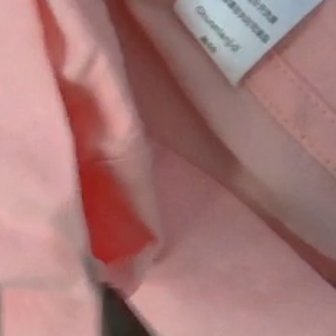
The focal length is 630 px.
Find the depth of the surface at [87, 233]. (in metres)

0.157 m.

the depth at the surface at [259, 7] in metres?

0.156 m.

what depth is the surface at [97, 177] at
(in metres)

0.159 m.

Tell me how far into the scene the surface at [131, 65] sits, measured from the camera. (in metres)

0.179 m.

